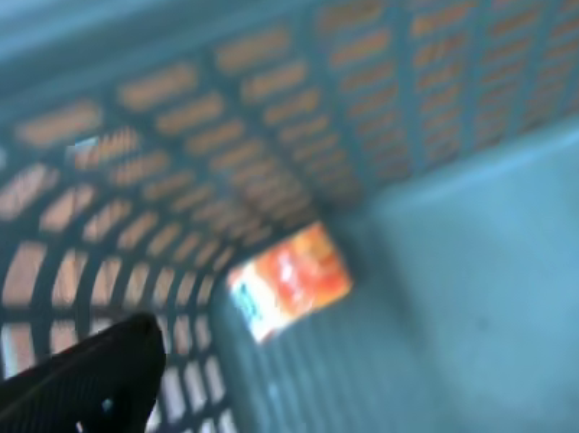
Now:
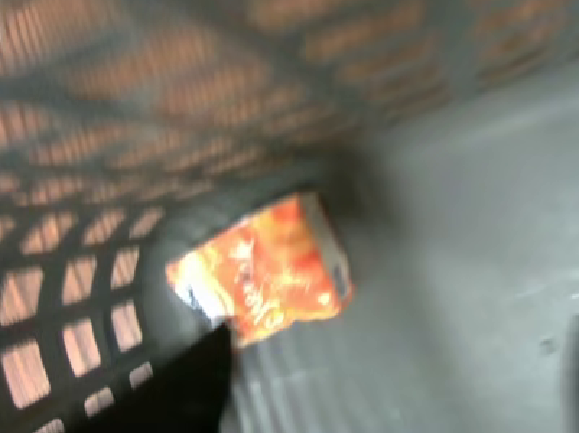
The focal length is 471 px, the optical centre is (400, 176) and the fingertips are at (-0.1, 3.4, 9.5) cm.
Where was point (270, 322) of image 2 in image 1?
[301, 302]
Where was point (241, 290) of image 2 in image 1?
[282, 284]
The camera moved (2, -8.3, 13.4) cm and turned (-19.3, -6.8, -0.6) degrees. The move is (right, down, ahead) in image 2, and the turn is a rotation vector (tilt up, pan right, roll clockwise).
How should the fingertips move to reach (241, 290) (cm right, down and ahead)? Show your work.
Match in image 1: (282, 284)
Lens distortion: small
Without the rotation = (282, 284) rotated by (19.3, 6.8, 0.6) degrees = (342, 122)
Disparity in y = 122 - 290 = -168 px
Pixels from centre = 122 - 176 = -54 px
Depth = (focal length * move down - pixels from centre * move ahead) / disparity = (471 * (-8.3) - (-54) * 13.4) / (-168) = (-3909.3 - (-723.6)) / (-168) = -3185.7 / (-168) = 19.0 cm
Right of the camera = (x - centre x) * depth / focal length = (241 - 400) * 19.0 / 471 = -6.4 cm
Down from the camera = (y - centre y) * depth / focal length = (290 - 176) * 19.0 / 471 = 4.6 cm
From the fingertips = (right, down, depth) - fingertips = (-6.4, 4.6, 19.0) - (-0.1, 3.4, 9.5) = (-6.3, 1.2, 9.5) cm
Between the fingers? no
